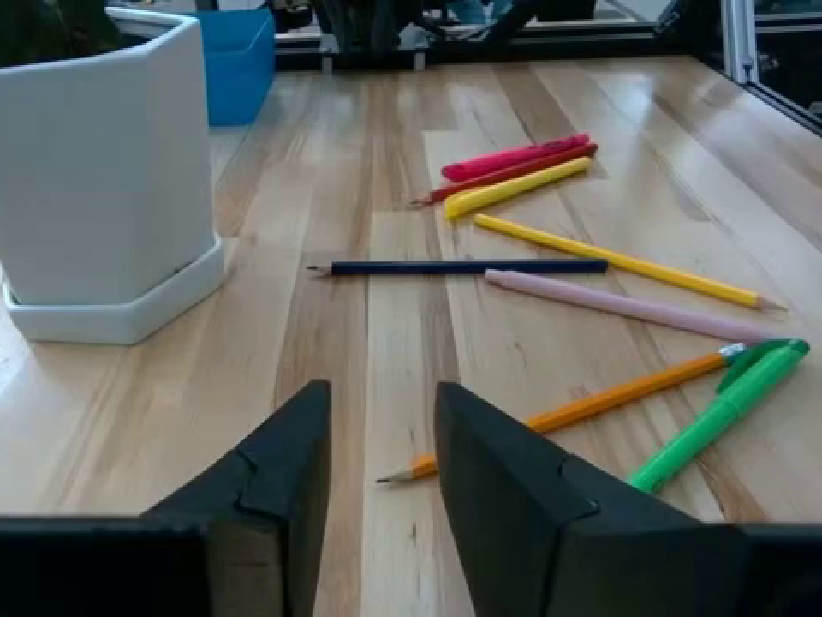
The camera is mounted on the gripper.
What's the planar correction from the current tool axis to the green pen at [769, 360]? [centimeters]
right 18.3, down 4.9
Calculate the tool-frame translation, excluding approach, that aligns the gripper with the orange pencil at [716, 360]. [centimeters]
right 16.5, down 5.3
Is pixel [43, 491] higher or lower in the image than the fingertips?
lower
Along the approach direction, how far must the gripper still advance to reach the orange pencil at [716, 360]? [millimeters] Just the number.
138
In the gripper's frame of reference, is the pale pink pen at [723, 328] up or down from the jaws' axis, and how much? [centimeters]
down 4.6
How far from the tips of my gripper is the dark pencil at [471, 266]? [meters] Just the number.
0.235
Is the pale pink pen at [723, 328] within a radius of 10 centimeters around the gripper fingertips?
no
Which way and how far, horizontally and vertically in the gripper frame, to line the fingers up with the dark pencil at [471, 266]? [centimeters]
right 6.7, down 3.1
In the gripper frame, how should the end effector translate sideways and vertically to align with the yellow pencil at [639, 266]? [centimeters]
right 16.2, down 2.8
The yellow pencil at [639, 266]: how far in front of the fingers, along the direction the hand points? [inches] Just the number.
8.4
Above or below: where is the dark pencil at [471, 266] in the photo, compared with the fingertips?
above
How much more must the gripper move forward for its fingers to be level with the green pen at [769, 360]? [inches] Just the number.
5.1
